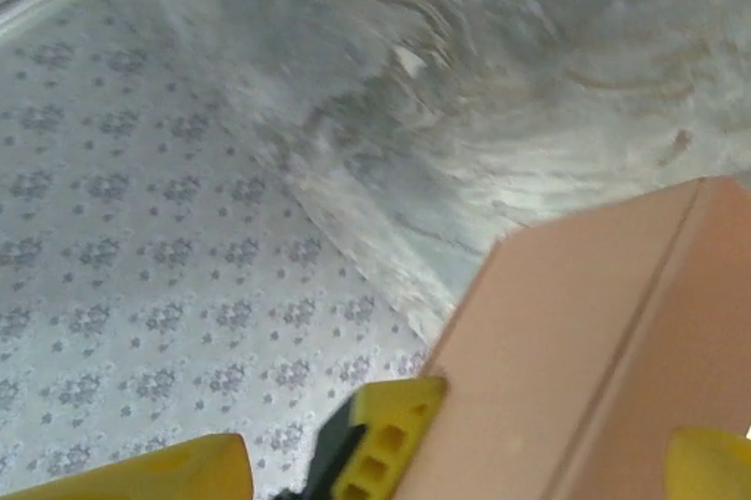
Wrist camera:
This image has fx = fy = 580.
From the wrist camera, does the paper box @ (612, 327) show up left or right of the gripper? right
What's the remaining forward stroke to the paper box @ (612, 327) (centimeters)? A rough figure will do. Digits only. 5
